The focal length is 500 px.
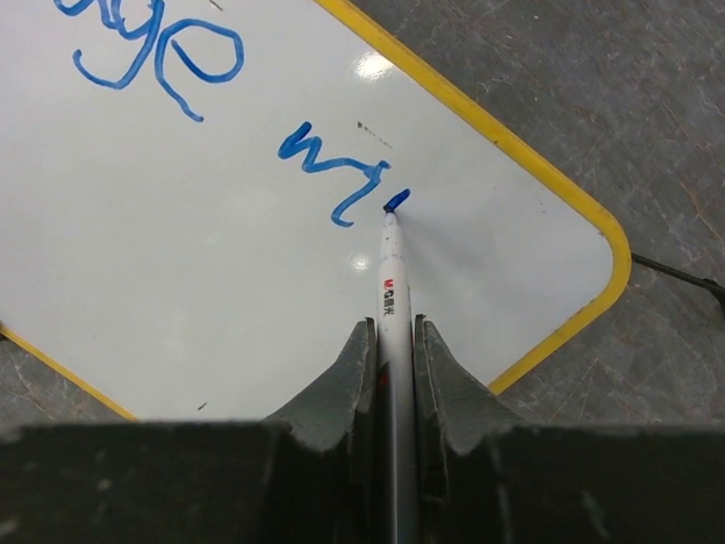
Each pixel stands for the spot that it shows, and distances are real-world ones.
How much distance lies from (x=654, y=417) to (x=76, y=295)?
0.400 metres

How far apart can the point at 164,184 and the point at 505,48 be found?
0.276 metres

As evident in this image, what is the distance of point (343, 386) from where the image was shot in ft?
0.311

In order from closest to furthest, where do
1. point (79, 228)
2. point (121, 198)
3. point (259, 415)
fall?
point (121, 198) → point (79, 228) → point (259, 415)

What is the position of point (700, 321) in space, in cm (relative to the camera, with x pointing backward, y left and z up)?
(-37.0, -26.5, -3.9)

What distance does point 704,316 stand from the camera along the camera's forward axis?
37.1 centimetres

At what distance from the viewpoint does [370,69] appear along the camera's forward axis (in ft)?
0.541

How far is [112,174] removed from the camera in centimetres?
22.7

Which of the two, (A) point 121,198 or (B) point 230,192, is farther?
(A) point 121,198

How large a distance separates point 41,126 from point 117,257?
6.5cm

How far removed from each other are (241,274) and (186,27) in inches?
3.93

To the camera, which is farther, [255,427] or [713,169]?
[713,169]

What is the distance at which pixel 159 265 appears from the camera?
245mm

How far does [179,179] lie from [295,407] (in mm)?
157

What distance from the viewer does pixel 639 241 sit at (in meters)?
0.369

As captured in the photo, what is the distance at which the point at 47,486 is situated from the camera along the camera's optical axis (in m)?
0.033

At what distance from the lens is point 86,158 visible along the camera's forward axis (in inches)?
8.97

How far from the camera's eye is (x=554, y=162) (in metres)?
0.368

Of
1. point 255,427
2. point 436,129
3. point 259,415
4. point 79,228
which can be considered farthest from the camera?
point 259,415

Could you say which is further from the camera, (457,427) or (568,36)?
(568,36)

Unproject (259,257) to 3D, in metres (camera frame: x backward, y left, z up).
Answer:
(-0.220, 0.044, 0.006)

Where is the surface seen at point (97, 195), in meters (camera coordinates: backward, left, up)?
(-0.237, 0.120, 0.034)

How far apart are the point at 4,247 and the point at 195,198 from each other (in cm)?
13.6
